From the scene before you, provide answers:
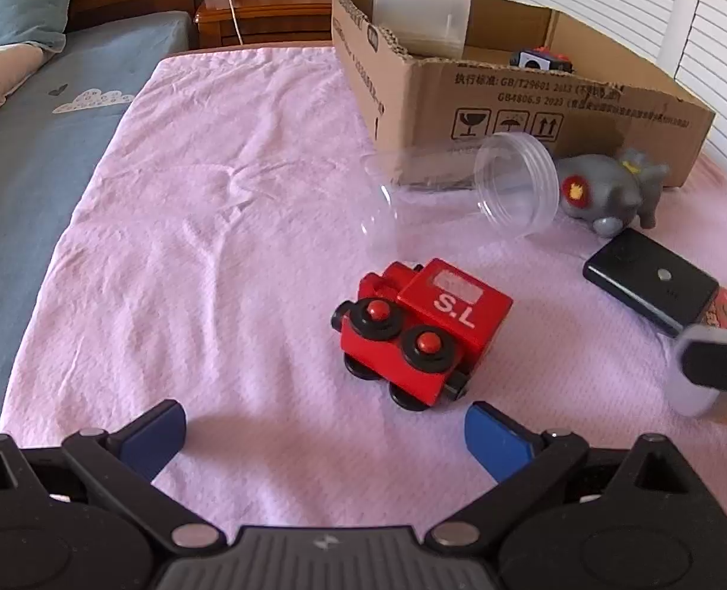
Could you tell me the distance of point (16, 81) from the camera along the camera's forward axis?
20.60 inches

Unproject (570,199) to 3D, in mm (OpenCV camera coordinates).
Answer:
(113, -52, 219)

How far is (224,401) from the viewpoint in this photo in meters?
0.152

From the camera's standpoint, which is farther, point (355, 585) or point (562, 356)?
point (562, 356)

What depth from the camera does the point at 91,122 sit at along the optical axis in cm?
45.3

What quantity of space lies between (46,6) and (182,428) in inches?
37.52

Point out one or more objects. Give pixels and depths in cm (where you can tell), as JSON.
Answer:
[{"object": "pink sheet", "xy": [224, 234], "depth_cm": 20.8}, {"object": "red train", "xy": [423, 333], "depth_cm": 14.2}, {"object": "clear jar", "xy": [474, 187]}]

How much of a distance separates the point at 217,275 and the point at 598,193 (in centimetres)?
19.3

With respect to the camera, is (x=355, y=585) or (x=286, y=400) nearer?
(x=355, y=585)

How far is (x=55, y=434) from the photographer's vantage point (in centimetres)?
13.2

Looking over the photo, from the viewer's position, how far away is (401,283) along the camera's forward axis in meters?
0.162

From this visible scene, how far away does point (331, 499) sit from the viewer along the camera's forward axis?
13.3cm

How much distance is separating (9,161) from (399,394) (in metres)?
0.533

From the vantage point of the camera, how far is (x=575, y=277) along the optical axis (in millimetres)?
208

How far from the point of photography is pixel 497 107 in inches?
8.09

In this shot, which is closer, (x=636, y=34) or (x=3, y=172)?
(x=3, y=172)

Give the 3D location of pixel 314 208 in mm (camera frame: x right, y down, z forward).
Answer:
(-25, -45, 225)

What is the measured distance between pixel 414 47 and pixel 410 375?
1.049 feet
